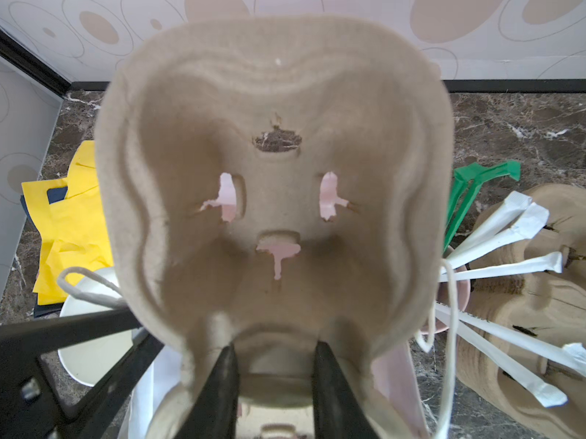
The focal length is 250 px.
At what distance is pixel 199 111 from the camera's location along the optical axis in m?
0.076

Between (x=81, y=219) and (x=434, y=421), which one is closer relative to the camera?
(x=434, y=421)

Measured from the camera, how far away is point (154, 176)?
7.1 centimetres

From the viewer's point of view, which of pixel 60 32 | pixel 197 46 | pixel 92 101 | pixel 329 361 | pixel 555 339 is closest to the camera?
pixel 197 46

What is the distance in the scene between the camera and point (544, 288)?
0.248 metres

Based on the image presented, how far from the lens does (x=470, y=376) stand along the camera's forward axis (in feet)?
0.863

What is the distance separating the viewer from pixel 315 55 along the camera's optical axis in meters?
0.062

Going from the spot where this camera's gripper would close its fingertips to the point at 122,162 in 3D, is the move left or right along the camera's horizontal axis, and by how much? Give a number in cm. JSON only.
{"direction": "left", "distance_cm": 4.1}

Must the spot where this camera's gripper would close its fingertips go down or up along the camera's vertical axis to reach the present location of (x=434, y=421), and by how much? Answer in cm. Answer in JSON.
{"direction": "down", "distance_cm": 19.3}

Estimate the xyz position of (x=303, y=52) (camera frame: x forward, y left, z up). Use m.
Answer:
(0.061, -0.002, 0.039)

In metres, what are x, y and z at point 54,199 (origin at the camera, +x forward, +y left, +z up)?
(0.377, 0.396, 0.030)

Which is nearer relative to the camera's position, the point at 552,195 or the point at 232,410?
the point at 232,410

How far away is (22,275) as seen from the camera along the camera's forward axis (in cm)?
43.2

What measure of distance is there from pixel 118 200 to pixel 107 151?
0.013m

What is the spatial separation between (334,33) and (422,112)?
0.028 m

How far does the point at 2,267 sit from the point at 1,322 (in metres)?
0.119

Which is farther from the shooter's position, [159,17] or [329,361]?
[159,17]

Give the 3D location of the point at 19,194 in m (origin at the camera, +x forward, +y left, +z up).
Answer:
(0.488, 0.592, 0.051)

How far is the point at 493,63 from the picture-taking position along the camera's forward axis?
0.413m

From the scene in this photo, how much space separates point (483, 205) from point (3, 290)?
0.902 m

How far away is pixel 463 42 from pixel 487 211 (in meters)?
0.296

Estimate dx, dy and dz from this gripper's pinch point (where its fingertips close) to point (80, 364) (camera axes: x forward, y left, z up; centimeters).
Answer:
(9.6, 17.0, -6.2)

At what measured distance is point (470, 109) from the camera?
409 mm

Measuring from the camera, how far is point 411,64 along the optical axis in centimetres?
6.0

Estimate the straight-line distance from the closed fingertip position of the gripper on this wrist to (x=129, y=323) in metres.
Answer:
0.085

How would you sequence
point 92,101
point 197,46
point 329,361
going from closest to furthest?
point 197,46, point 329,361, point 92,101
